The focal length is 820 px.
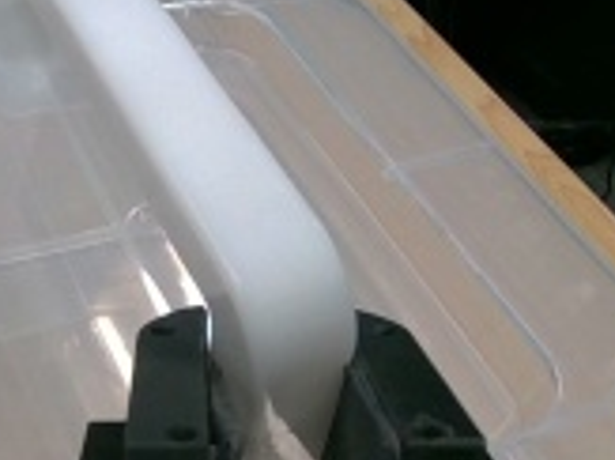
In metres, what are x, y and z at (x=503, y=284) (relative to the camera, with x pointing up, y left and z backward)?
(-0.028, -0.097, -0.427)

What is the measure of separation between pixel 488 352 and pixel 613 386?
62 mm

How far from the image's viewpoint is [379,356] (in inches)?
3.77

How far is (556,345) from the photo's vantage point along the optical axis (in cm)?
40.8

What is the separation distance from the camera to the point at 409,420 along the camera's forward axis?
8.1 centimetres

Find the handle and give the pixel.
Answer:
[160, 107]

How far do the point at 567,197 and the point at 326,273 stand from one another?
1.415 ft

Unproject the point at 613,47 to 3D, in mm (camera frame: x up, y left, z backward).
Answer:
(320, -535, -1581)

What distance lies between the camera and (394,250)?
418mm

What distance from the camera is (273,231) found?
9.8cm

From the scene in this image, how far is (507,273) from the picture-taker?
1.422 ft

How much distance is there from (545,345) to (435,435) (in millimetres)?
343

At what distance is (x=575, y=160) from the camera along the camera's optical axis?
1.70 metres

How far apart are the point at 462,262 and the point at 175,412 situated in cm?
35.6

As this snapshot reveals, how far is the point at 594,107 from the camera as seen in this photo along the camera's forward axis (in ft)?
5.41
